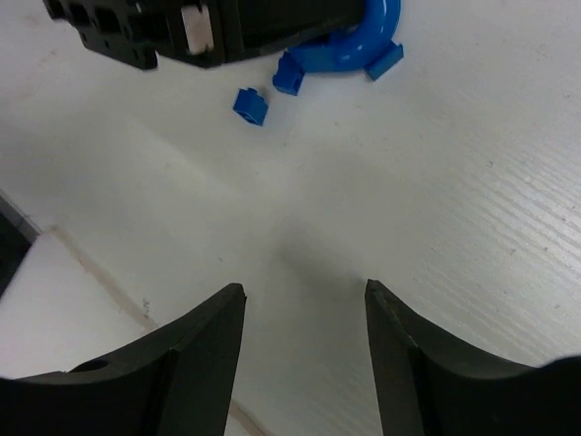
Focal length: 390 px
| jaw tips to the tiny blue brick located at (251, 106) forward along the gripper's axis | 6.9 cm |
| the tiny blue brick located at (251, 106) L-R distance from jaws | 2.3 cm left |
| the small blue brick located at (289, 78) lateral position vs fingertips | 0.7 cm left |
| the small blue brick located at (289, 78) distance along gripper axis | 8.0 cm |
